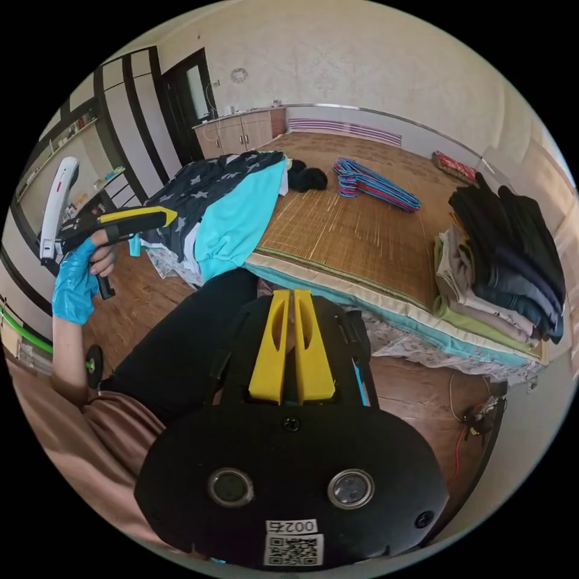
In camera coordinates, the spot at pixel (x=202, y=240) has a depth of 472 mm.
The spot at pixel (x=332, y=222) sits 581 mm from the camera.
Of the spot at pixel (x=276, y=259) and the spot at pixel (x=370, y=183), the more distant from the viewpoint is the spot at pixel (x=370, y=183).
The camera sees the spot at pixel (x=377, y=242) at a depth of 526 mm.
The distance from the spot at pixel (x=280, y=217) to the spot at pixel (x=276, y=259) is 218 mm.
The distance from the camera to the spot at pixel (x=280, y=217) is 605 mm.
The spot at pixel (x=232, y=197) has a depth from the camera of 561 mm.
